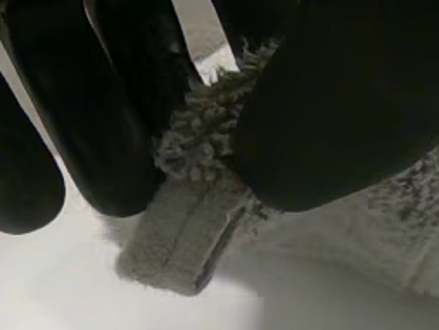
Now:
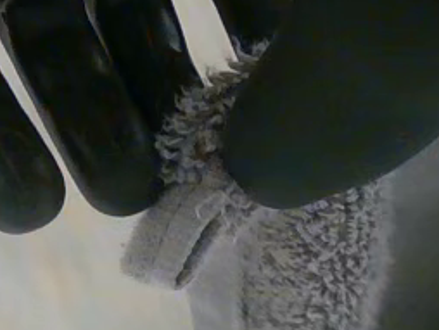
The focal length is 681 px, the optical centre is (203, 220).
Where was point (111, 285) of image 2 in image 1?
out of view
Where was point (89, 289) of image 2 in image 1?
out of view
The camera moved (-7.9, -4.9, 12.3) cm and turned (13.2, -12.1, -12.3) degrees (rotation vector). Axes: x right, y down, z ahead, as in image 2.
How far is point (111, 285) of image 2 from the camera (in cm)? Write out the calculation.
Match in image 1: out of view, so can't triangulate
Depth by eye ~ 55.0 cm
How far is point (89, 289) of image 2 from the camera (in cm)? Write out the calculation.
Match in image 1: out of view, so can't triangulate
Depth by eye ~ 54.8 cm
